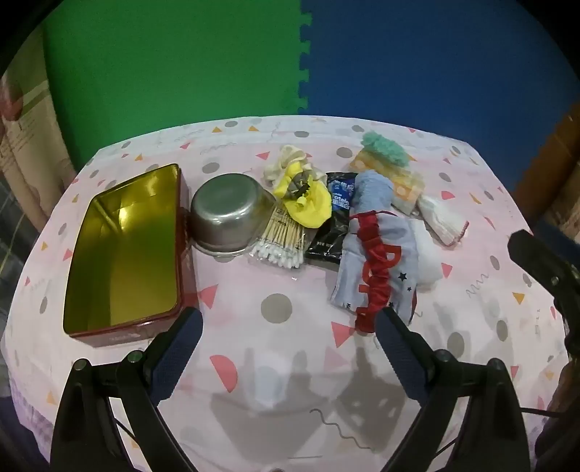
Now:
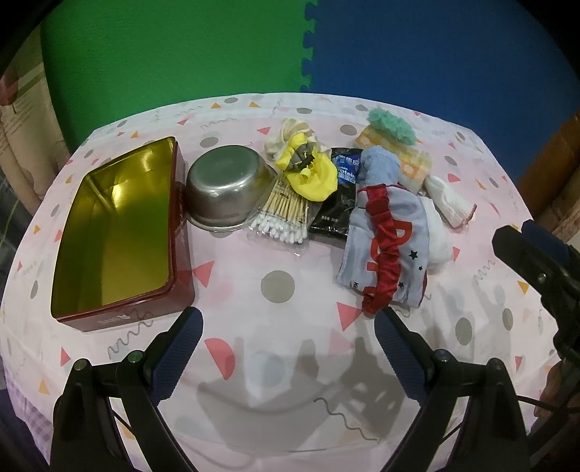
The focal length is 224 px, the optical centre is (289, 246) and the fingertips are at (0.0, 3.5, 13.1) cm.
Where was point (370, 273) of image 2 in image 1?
[362, 295]
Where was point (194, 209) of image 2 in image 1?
[198, 235]
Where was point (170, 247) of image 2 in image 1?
[177, 270]
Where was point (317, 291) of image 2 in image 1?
[313, 312]
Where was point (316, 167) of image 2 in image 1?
[311, 195]
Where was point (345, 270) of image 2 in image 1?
[338, 292]
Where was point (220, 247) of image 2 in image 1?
[223, 272]
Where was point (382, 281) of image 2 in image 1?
[373, 302]
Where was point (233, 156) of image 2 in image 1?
[233, 185]
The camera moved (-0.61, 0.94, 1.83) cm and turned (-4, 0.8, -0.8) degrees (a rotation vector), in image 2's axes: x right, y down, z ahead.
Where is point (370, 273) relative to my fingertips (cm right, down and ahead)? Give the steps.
Match in image 1: (362, 295)
Lens distortion: small
Without the rotation = (362, 295) rotated by (4, -0.8, 0.8) degrees = (357, 280)
Parallax in x = 357 - 370 = -13 px
Pixels from centre = 357 - 289 = 68 px
Depth = (focal length × move right - pixels from centre × move ahead) / parallax = (224 × (-0.61) - 68 × 1.83) / (-13) = (-136.64 - 124.44) / (-13) = -261.08 / (-13) = 20.1 cm
Right of the camera ≈ 7.7 cm
Down from the camera ≈ 2.6 cm
Offset = (right, down, depth) - fingertips = (7.7, 2.6, 20.1) - (0.0, 3.5, 13.1) = (7.7, -0.9, 7.0) cm
Would the fingertips close on that exact spot? no
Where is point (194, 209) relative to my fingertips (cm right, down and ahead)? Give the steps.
Match in image 1: (198, 235)
Lens distortion: small
Without the rotation = (198, 235) rotated by (4, -0.8, 0.8) degrees = (194, 218)
Parallax in y = 218 - 209 = 9 px, too small to triangulate
Depth ≈ 23.9 cm
Right of the camera ≈ -11.0 cm
Down from the camera ≈ -4.3 cm
Offset = (right, down, depth) - fingertips = (-11.0, -4.3, 23.9) - (0.0, 3.5, 13.1) = (-11.0, -7.8, 10.8) cm
Would the fingertips close on that exact spot? no
